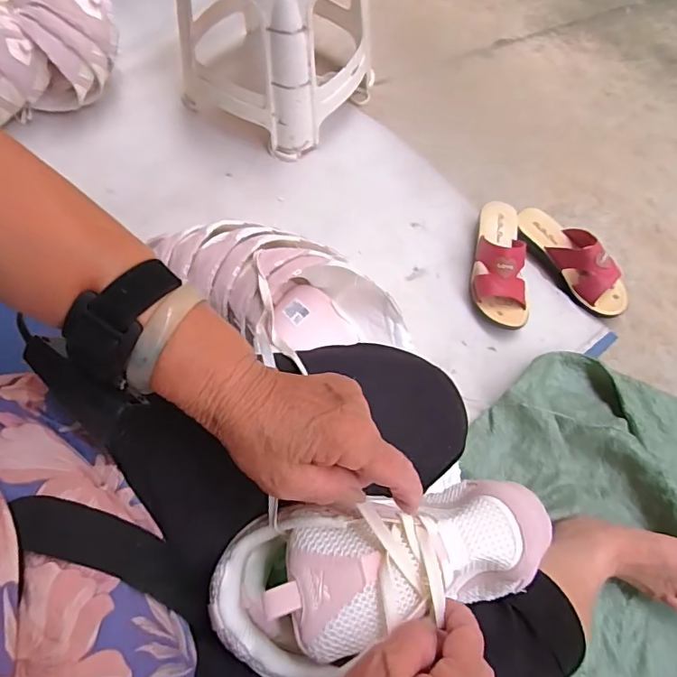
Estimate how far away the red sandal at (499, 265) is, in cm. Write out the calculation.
Opposite edges: (496, 201), (501, 326)
Physical span ~ 20.5 cm
Apparent span = sqrt((501 - 496)**2 + (326 - 201)**2) = 125 px
Focal length ~ 500 px
Distance = focal length * physical span / apparent span = 500 * 20.5 / 125 = 82.0 cm
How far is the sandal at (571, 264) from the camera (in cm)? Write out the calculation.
Opposite edges: (527, 208), (618, 316)
Physical span ~ 23.7 cm
Apparent span = sqrt((618 - 527)**2 + (316 - 208)**2) = 141 px
Distance = focal length * physical span / apparent span = 500 * 23.7 / 141 = 84.0 cm
